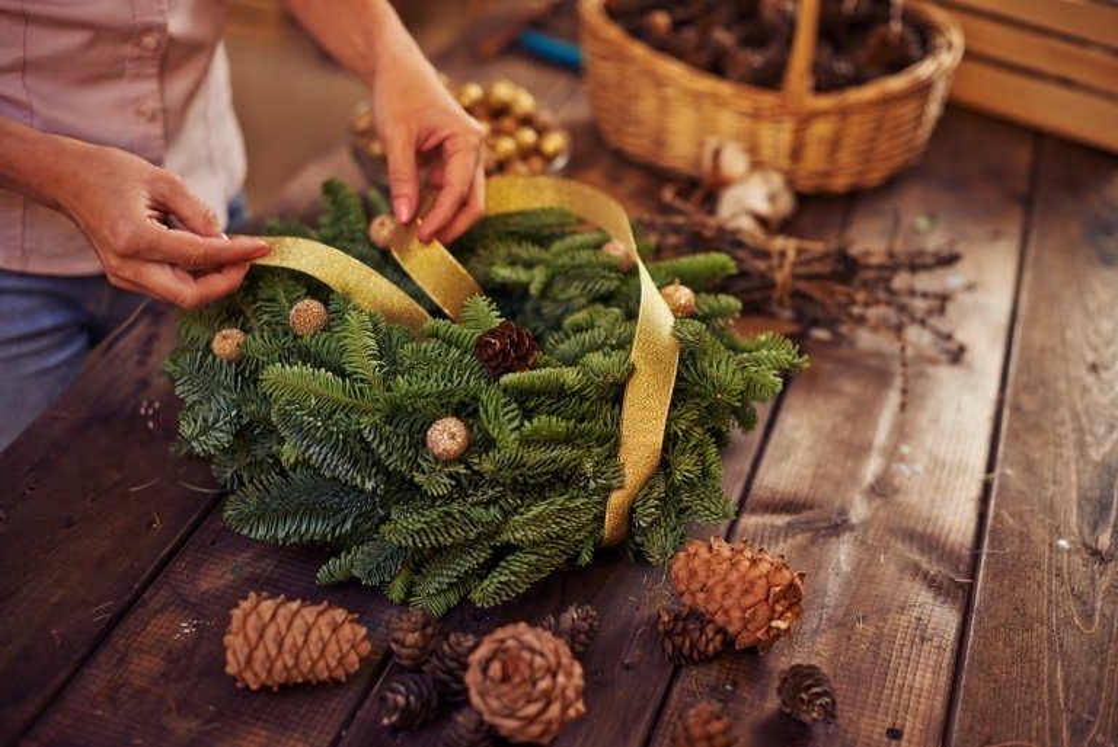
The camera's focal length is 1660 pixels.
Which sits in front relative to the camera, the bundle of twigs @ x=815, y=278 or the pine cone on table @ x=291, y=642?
The pine cone on table
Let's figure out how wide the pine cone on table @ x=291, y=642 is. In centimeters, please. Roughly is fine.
~4 cm
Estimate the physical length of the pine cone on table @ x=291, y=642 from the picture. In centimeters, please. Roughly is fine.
~8 cm
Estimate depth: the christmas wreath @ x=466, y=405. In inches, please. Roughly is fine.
~37 in
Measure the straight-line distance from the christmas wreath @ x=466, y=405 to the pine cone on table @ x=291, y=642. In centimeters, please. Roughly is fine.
~16 cm
